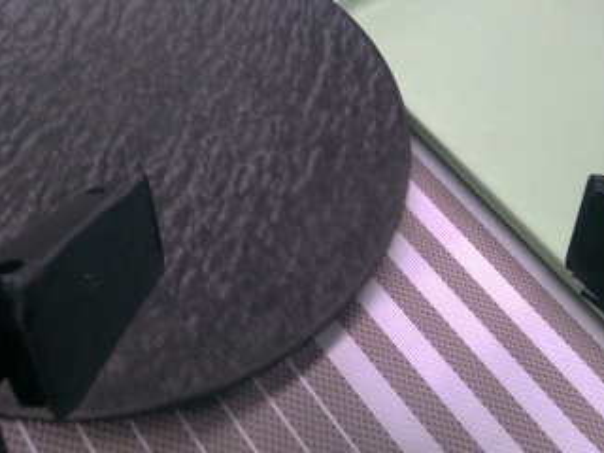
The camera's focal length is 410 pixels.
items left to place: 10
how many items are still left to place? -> there are 10 items left to place.
Tell me: the plate at [172, 123] or point [42, 282], which is nearer the camera? -> point [42, 282]
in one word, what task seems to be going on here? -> unclear
I'd like the distance from the camera to point [280, 108]. [centimeters] -> 18.1
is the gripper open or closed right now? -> it's open
How much more remote from the camera is point [385, 182] than point [44, 357]? [centimeters] -> 9.7
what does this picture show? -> a dark round slate-like plate sits on a striped mat next to a pale green surface, with two black gripper fingers at the edges.
